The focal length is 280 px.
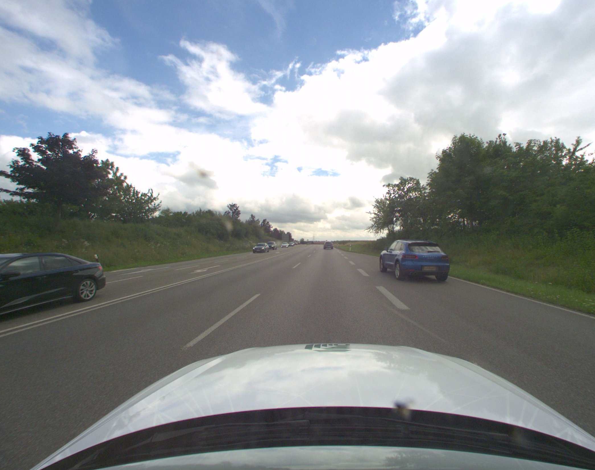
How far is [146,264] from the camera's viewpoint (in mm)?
22436

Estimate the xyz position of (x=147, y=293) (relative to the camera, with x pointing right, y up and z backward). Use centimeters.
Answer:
(-455, -180, -899)

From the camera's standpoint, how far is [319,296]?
24.7ft

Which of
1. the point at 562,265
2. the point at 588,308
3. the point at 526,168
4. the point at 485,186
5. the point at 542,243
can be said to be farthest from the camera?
the point at 485,186

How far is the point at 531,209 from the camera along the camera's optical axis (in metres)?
16.8

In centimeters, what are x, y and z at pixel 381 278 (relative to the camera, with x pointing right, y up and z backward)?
(349, -174, -1092)

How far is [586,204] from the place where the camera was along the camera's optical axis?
1310 cm

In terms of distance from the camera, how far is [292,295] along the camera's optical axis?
7844 millimetres

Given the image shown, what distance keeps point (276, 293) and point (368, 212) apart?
36470 millimetres

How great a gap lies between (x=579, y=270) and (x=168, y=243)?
35.6 metres

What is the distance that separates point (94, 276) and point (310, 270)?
865cm

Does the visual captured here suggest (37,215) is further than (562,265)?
Yes

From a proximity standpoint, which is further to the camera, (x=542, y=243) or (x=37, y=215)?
(x=37, y=215)

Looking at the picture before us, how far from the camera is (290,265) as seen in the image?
17.6 m

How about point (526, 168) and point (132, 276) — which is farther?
point (526, 168)

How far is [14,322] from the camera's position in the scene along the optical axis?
20.6 ft

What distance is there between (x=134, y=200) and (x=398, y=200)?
36.0 metres

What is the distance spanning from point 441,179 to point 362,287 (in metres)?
17.8

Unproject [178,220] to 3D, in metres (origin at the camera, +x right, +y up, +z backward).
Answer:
(-20.02, 2.44, -49.43)

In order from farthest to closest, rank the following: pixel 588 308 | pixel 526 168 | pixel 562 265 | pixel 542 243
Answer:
pixel 526 168 → pixel 542 243 → pixel 562 265 → pixel 588 308

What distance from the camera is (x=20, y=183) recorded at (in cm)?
2367

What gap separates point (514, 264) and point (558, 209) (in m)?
5.04

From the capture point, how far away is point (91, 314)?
656cm
